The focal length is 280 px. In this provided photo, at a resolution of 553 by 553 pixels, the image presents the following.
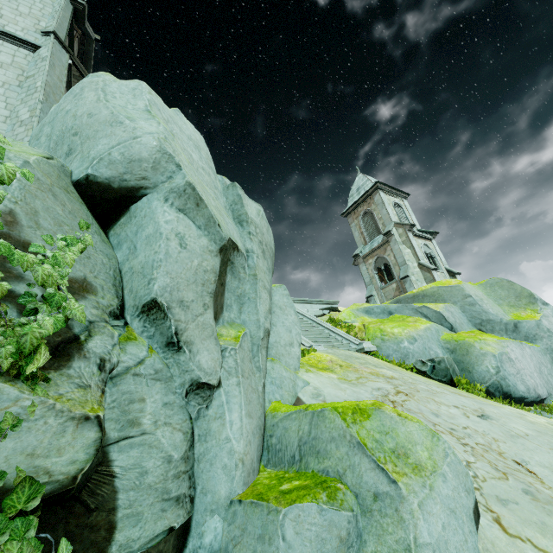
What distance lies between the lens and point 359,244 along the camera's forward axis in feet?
102

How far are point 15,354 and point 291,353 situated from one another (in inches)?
211

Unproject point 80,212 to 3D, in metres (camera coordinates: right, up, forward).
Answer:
(-2.42, 0.79, 3.42)

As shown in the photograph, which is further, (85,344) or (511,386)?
(511,386)

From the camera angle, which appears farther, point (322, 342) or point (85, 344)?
point (322, 342)

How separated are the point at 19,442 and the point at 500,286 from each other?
20.6 meters

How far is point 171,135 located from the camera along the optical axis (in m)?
4.59

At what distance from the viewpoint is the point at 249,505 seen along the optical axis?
3.12m

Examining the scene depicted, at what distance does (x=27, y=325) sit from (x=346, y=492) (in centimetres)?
356

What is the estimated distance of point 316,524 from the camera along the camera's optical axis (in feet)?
9.22

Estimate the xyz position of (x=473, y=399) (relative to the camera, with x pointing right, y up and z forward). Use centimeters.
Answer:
(476, -297, 666)

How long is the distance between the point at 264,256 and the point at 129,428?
4.26 metres

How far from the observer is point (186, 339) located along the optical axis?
347 centimetres

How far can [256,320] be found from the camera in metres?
5.05

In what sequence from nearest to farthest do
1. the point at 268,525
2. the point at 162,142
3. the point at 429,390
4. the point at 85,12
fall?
the point at 268,525, the point at 162,142, the point at 429,390, the point at 85,12

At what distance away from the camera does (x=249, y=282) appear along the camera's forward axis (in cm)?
531

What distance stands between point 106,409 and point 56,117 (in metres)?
4.72

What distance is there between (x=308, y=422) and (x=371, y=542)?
141cm

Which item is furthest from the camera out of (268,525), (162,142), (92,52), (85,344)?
(92,52)

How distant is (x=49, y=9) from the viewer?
13.0m

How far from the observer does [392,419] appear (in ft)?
12.6

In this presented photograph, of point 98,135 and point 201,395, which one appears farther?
point 98,135

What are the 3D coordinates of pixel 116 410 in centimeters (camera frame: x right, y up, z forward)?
(-157, -131, 270)
